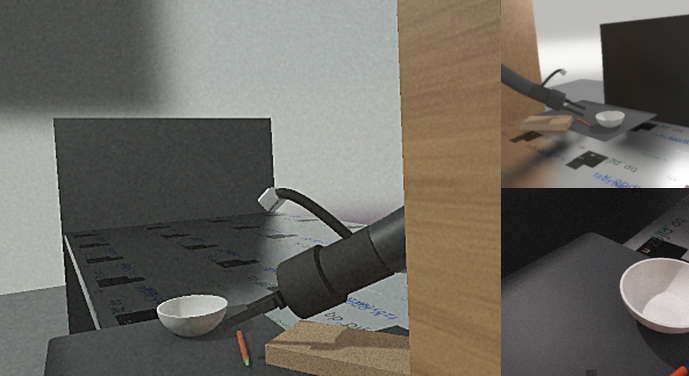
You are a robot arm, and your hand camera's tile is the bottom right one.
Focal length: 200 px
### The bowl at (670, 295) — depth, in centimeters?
Close to 27.2cm.

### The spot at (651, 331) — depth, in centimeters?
Close to 23.8cm.

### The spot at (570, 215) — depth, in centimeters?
Close to 71.7cm.

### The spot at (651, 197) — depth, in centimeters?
Close to 110.9cm.

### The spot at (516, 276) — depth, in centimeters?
Close to 32.5cm.

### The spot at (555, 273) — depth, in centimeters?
Close to 32.6cm.

